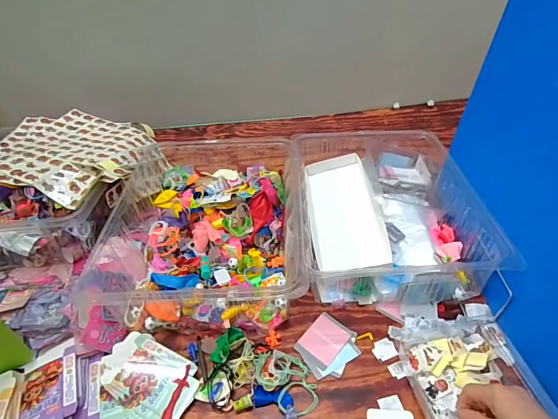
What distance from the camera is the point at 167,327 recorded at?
640 mm

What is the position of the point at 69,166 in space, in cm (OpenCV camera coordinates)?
(-46.2, -9.5, 80.2)

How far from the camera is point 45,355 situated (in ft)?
1.98

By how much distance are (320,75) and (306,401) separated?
41.65 inches

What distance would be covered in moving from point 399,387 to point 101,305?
49.1 cm

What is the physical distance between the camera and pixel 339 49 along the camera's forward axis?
124.4cm

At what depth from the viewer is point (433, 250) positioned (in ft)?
2.30

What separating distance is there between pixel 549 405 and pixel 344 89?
1081 millimetres

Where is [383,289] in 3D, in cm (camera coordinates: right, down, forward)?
(18.9, 14.4, 65.7)

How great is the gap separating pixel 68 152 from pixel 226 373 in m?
0.62

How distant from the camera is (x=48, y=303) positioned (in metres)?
0.66

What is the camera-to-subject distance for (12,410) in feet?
1.75

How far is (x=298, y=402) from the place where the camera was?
54.2cm

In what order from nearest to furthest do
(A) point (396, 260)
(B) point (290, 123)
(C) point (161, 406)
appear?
1. (C) point (161, 406)
2. (A) point (396, 260)
3. (B) point (290, 123)

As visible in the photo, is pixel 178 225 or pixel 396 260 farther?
pixel 178 225

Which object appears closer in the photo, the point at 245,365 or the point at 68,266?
the point at 245,365

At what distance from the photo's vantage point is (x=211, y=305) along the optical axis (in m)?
0.64

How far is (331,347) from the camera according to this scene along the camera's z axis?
1.991 ft

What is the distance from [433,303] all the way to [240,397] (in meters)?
0.37

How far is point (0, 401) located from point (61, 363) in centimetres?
8.7

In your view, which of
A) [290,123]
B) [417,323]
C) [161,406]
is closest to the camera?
[161,406]

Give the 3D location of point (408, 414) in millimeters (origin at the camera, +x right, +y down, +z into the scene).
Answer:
(183, 290, 516)

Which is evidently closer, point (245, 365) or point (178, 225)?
point (245, 365)
